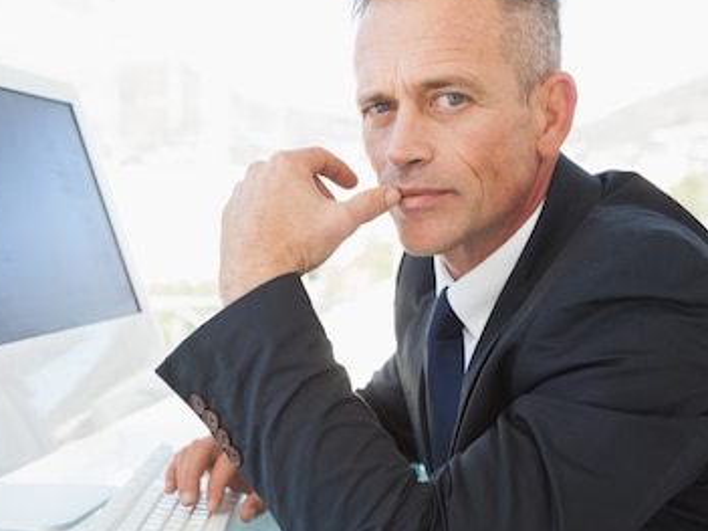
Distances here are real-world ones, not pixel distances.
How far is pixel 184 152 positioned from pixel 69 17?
91 cm

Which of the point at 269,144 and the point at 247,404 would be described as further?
the point at 269,144

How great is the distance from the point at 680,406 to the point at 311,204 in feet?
1.26

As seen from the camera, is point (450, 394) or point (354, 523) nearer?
point (354, 523)

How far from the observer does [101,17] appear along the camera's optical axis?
5283 mm

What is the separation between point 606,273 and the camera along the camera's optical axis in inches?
37.5

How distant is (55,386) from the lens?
3.84ft

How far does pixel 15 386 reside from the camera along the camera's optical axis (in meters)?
1.07

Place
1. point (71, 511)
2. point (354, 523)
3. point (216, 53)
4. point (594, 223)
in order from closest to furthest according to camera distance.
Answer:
point (354, 523)
point (594, 223)
point (71, 511)
point (216, 53)

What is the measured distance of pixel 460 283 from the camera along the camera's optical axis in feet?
4.03

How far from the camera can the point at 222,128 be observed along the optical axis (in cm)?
522

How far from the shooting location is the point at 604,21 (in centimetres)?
502

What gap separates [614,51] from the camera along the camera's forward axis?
5.04 m

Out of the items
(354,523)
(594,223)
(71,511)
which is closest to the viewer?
(354,523)

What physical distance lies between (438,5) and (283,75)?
13.3 ft

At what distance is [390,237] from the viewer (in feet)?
17.0

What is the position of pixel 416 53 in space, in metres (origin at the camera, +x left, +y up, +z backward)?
(-0.06, 0.22, -1.12)

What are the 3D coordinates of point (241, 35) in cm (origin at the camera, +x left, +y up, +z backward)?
(55, 111, -513)

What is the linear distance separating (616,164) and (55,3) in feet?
9.48

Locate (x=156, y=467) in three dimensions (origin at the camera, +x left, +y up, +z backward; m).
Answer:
(0.26, -0.27, -1.39)

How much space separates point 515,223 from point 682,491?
0.37 metres

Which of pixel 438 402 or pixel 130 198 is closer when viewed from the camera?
pixel 438 402

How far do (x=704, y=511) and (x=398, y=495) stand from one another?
36 centimetres
